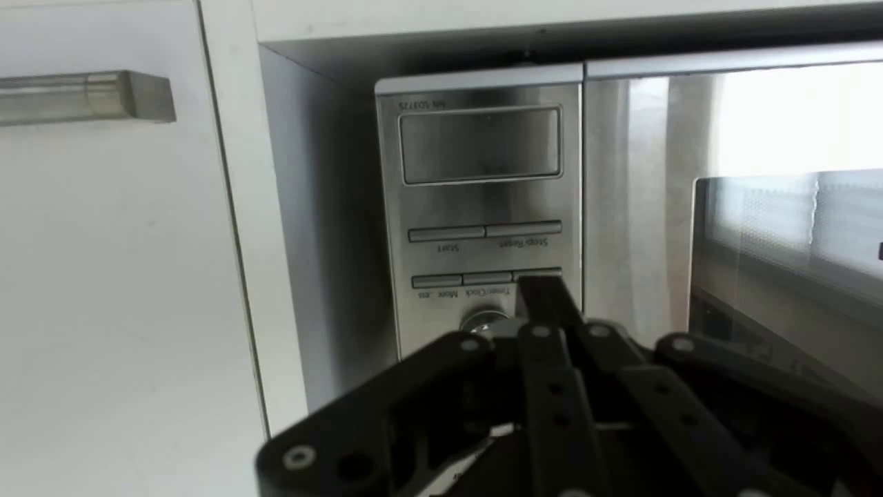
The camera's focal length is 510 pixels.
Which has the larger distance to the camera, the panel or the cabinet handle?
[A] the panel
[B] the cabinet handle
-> [A]
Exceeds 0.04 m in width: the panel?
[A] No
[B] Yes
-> [B]
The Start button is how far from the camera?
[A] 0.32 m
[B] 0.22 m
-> [B]
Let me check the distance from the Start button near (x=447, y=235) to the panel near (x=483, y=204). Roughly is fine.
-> 0.02 m
